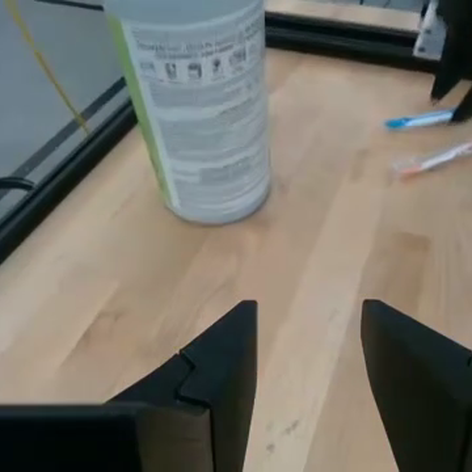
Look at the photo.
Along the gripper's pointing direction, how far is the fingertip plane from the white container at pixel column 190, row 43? About 7.5 inches
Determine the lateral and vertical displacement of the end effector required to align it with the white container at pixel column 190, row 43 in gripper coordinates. 2.3 inches to the left, 3.2 inches up
